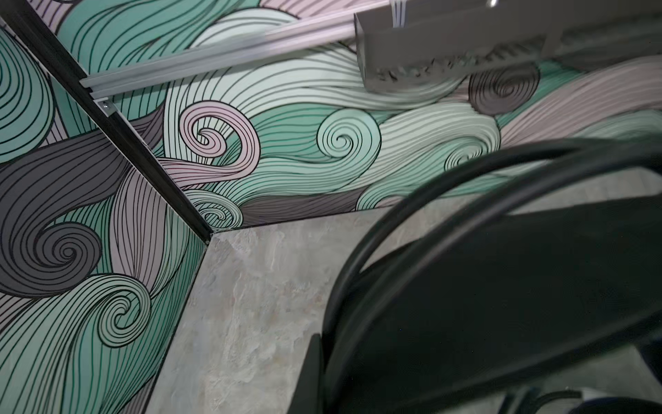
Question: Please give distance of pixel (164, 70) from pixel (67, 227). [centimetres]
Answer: 29.4

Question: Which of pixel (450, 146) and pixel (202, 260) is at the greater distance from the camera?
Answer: pixel (202, 260)

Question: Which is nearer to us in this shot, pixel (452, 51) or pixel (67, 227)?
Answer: pixel (452, 51)

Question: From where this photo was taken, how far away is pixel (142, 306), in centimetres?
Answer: 49.6

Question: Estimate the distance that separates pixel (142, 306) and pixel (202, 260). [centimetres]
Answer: 15.5

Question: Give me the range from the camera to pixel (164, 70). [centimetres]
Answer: 39.3

